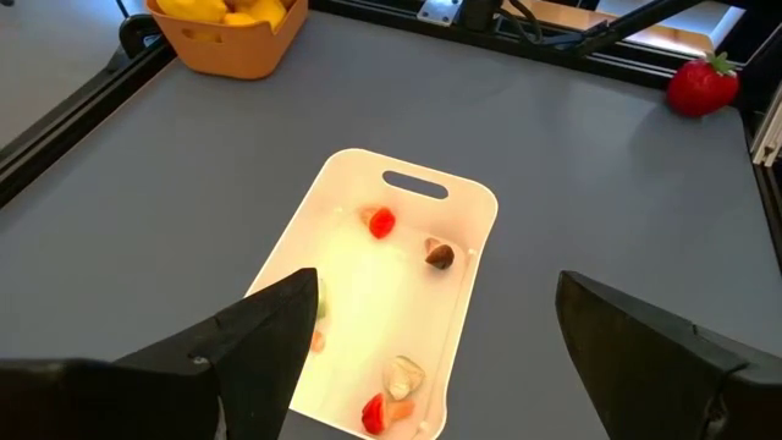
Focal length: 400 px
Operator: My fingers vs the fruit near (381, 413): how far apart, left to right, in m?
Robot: The horizontal offset in the image from the tool tip to the fruit near (381, 413) is 0.019 meters to the left.
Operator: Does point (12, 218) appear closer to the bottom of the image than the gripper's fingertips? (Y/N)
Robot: N.
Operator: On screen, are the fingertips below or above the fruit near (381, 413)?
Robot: In the camera image, the fingertips are above the fruit near (381, 413).
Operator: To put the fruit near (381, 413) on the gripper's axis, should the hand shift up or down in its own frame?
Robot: For pointing at the fruit near (381, 413), the required vertical shift in the end effector's frame is down.
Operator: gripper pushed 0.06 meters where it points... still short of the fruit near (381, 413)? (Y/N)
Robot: Y.
